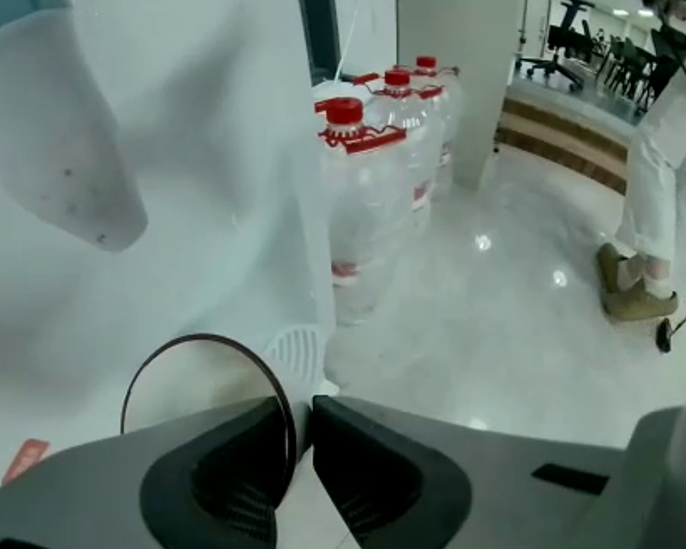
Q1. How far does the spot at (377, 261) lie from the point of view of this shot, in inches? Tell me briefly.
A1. The range from the camera to the spot at (377, 261) is 22 inches.

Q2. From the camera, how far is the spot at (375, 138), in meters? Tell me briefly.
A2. The spot at (375, 138) is at a depth of 0.38 meters.

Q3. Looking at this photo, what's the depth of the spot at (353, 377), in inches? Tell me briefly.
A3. The spot at (353, 377) is at a depth of 25 inches.

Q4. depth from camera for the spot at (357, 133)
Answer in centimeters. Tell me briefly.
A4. The range from the camera to the spot at (357, 133) is 42 centimeters.

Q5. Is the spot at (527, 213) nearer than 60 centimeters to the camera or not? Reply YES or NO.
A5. NO

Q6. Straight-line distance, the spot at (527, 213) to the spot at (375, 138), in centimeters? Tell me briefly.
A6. Between the spot at (527, 213) and the spot at (375, 138), the distance is 102 centimeters.

